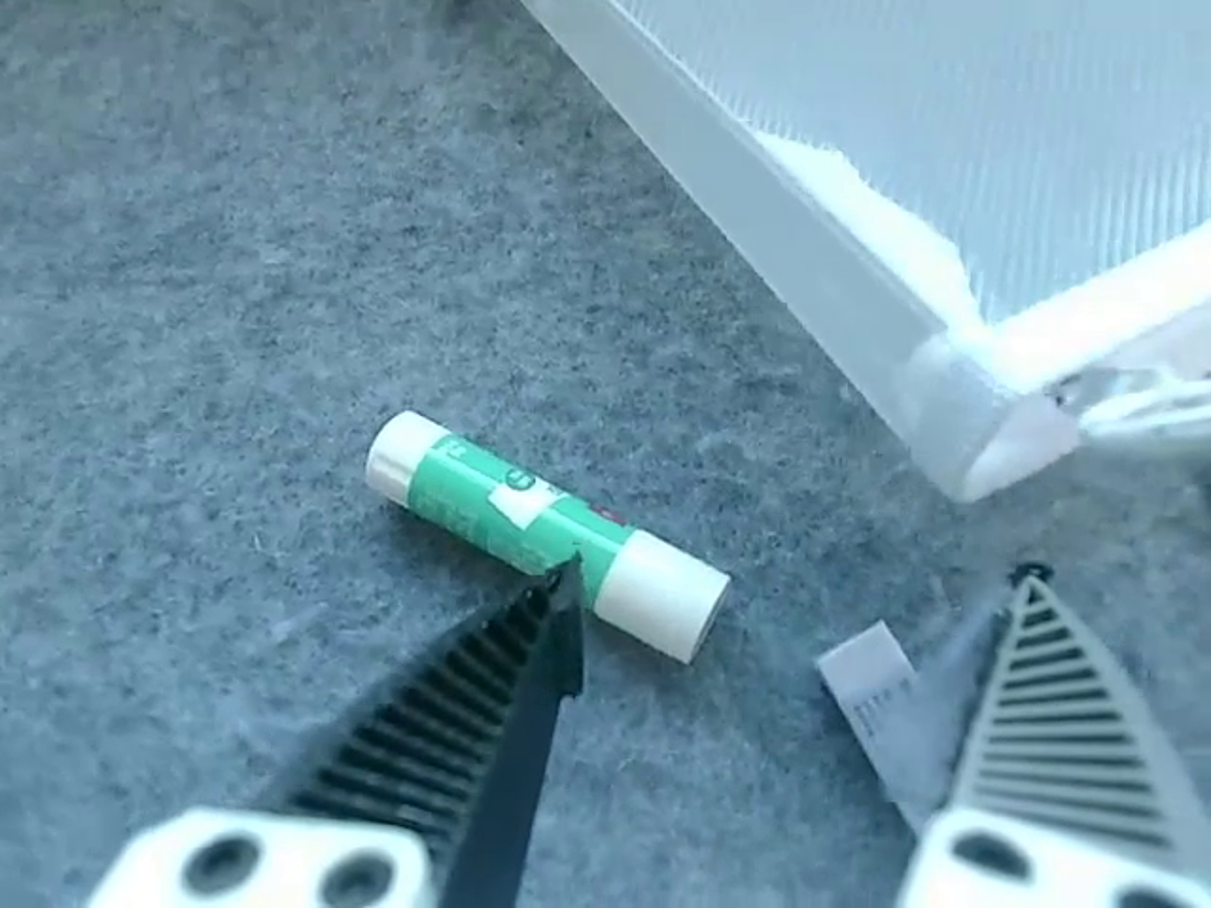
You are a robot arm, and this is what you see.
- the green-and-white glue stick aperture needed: 20 mm.
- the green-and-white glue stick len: 85 mm.
